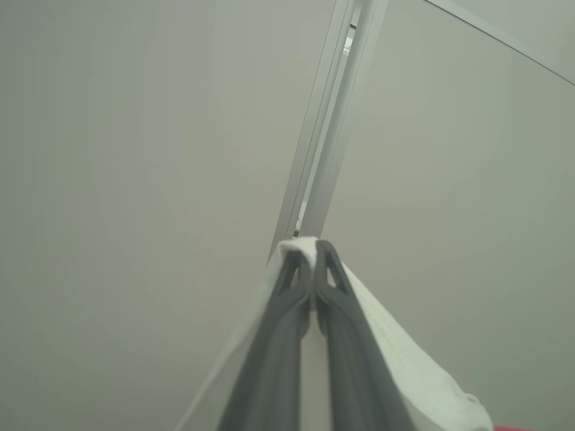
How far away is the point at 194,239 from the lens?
1.429ft

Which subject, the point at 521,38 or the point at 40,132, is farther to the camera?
the point at 521,38

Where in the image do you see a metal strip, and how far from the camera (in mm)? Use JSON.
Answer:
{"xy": [317, 120], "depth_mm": 434}

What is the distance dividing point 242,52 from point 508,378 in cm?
84.0

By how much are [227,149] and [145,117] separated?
107 millimetres

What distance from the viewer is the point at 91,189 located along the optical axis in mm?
397

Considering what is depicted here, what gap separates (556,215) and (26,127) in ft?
2.969

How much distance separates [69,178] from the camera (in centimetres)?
39.0

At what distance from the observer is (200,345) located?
46.9cm

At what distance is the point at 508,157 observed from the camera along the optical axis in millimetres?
518

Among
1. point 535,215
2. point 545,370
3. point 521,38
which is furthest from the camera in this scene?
point 545,370

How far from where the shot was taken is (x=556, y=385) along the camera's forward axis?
0.666m

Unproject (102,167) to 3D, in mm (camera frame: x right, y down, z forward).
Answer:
(-235, -61, 394)

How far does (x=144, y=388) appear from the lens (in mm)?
463

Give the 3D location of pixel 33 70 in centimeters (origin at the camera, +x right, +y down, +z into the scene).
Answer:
(-29.9, -17.0, 35.9)

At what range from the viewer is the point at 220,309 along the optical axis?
0.464m

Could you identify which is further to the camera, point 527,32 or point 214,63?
point 527,32

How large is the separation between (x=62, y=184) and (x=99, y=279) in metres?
0.132
